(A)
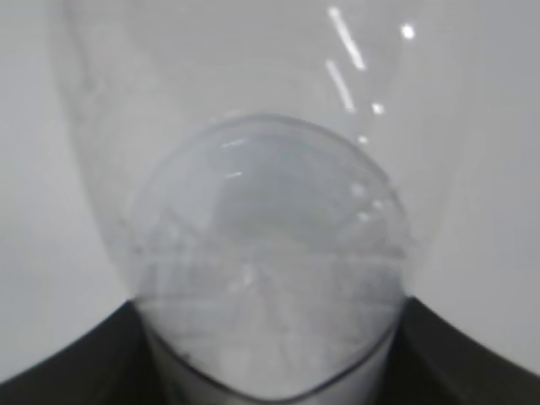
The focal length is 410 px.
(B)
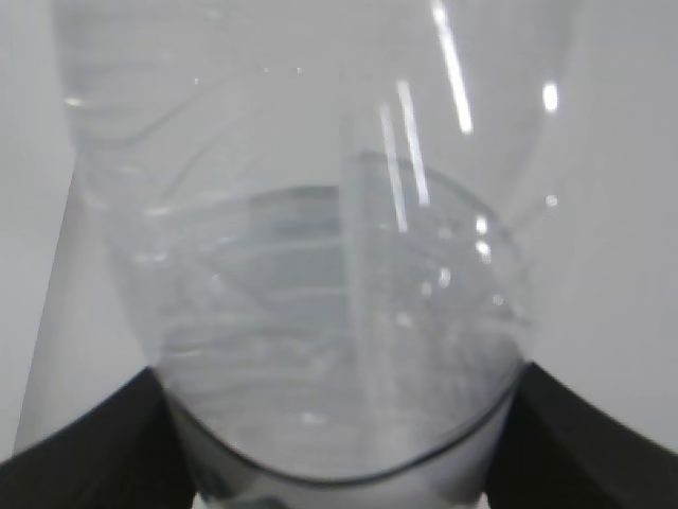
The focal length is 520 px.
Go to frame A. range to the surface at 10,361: 29.8 centimeters
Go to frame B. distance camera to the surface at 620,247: 27.0 centimeters
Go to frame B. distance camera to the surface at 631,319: 25.9 centimeters
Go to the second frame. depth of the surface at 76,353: 40.8 centimeters
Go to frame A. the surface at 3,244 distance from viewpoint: 33.6 centimeters
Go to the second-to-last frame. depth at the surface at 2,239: 33.8 centimeters
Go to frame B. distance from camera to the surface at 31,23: 37.9 centimeters
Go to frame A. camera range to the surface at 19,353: 30.5 centimeters
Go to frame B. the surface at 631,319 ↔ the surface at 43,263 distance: 37.9 centimeters
